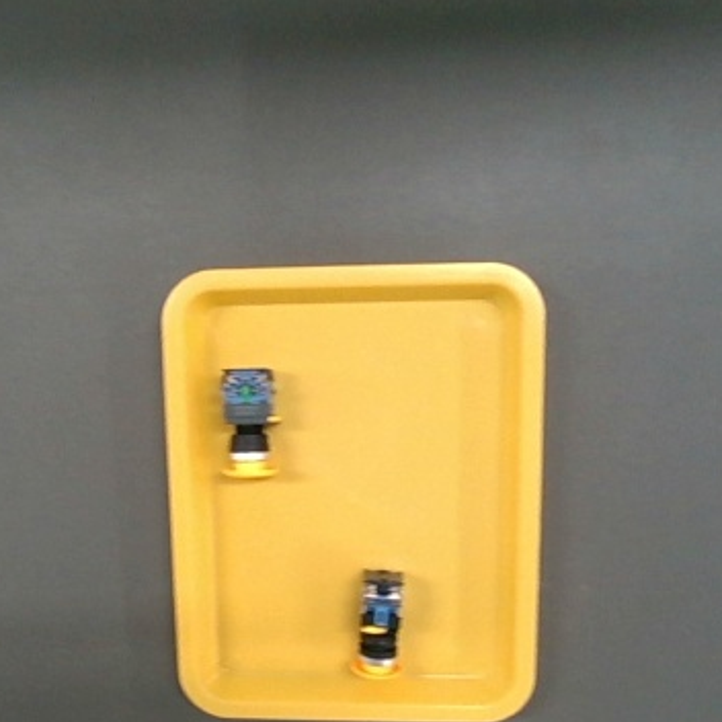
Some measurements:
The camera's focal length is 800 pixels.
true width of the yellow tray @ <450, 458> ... 27 centimetres.
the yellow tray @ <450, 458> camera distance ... 58 centimetres.
